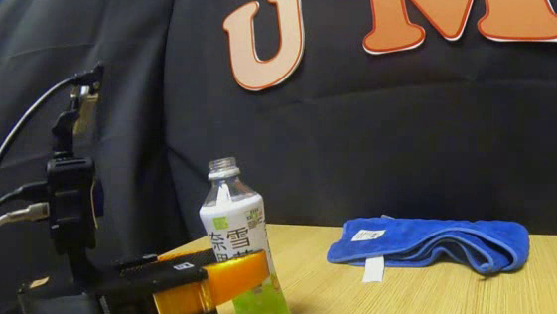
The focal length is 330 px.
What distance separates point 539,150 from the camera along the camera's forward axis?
34.4 cm

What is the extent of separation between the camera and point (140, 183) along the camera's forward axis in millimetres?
919

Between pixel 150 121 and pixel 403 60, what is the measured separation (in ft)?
2.588

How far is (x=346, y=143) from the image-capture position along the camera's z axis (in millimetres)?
577

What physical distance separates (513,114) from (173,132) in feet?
2.983

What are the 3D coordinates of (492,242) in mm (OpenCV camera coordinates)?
(262, 111, 310)

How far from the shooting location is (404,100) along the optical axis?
0.486 meters

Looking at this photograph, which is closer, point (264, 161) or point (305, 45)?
point (305, 45)

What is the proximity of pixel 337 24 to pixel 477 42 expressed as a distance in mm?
262

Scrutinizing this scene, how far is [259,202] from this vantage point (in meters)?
0.246

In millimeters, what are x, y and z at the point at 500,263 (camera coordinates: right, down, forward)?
(263, 136, 288)

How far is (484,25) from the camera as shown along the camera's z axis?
369 millimetres

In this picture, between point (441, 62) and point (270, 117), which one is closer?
point (441, 62)

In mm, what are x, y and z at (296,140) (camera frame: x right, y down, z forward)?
(35, -38, 656)

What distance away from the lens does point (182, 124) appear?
37.17 inches

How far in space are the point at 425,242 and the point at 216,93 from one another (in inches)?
25.73

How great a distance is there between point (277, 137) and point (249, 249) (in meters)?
0.471

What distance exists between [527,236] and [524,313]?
0.201 meters

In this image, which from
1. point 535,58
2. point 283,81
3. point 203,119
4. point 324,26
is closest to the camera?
point 535,58

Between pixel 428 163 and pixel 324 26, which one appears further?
pixel 324 26

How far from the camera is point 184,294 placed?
0.605ft

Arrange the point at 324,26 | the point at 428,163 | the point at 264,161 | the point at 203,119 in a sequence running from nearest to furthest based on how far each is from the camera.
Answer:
1. the point at 428,163
2. the point at 324,26
3. the point at 264,161
4. the point at 203,119

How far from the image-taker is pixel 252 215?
0.238m
